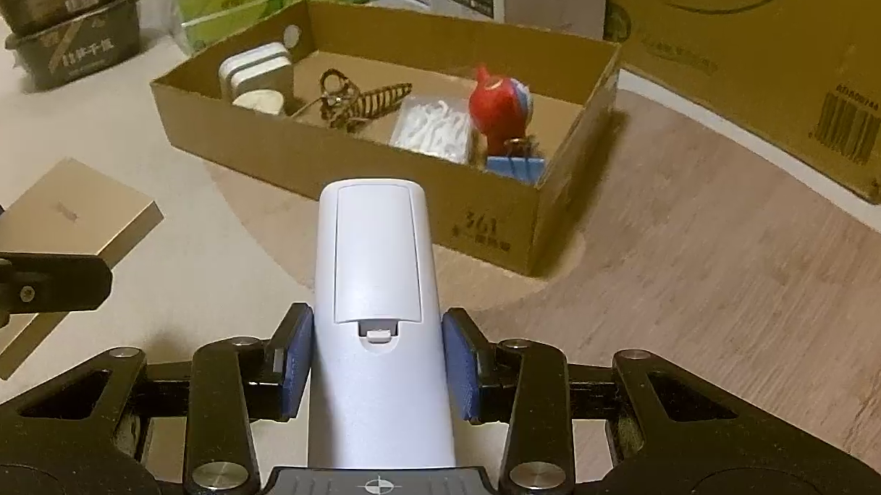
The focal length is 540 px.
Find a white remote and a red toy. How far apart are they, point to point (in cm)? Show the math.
White remote: at (381, 412), depth ≈ 11.8 cm
Red toy: at (497, 105), depth ≈ 34.5 cm
Gap in the image plane ≈ 13.1 cm
Depth gap = 34.5 - 11.8 = 22.7 cm
Total distance = √(gap in the image plane² + depth gap²) = √(13.1² + 22.7²) = 26.2 cm
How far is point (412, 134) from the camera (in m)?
0.389
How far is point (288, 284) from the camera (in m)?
0.316
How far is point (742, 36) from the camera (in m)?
0.364
